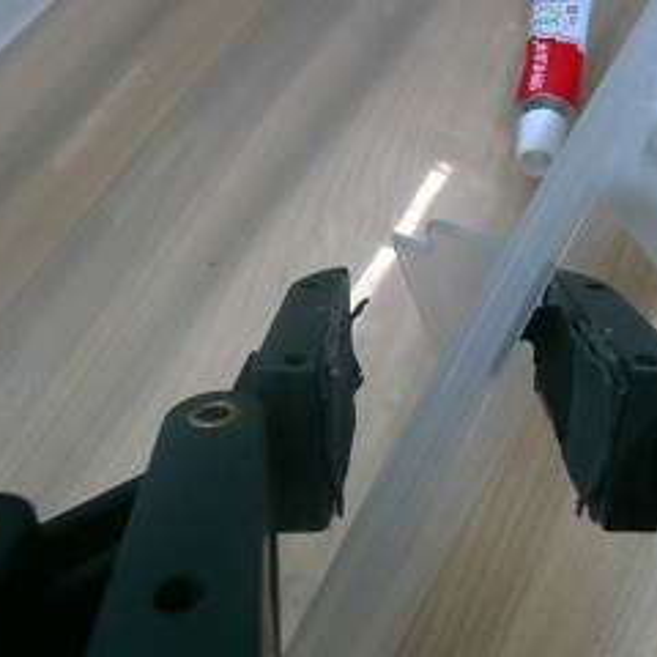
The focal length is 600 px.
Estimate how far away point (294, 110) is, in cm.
22.5
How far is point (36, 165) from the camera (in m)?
0.23
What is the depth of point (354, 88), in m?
0.23
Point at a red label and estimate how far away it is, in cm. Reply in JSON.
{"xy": [551, 72], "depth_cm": 18.6}
